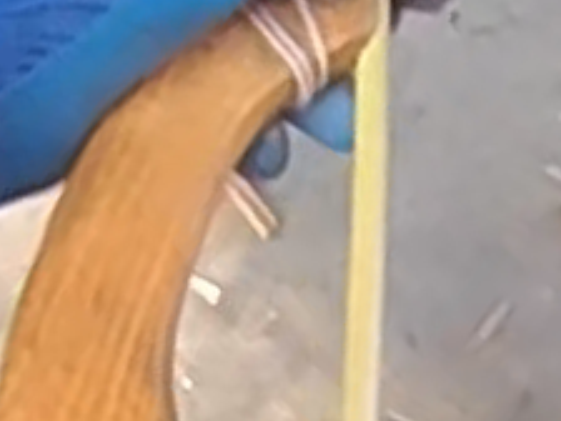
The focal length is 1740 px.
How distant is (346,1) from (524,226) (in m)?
0.696

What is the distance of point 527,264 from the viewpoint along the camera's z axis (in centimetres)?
112.2

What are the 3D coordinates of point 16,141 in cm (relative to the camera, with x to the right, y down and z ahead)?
(-6.4, -1.7, 41.8)

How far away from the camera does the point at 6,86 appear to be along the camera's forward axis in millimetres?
408

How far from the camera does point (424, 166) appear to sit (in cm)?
115.8

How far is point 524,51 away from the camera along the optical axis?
120.2 cm

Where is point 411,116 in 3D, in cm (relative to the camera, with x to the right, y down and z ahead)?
(9.0, -6.4, 119.0)

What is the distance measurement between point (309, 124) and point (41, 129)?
0.245 feet

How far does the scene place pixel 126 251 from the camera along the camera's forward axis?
41.1cm

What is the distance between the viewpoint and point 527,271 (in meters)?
1.120

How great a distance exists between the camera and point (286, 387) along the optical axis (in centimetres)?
105.5

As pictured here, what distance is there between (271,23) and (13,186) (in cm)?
7.8

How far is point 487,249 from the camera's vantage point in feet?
3.706

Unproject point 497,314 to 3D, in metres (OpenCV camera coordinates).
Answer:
(0.135, 0.065, 1.080)

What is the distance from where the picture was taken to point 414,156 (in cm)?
116.7

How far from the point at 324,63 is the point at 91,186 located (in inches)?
2.81
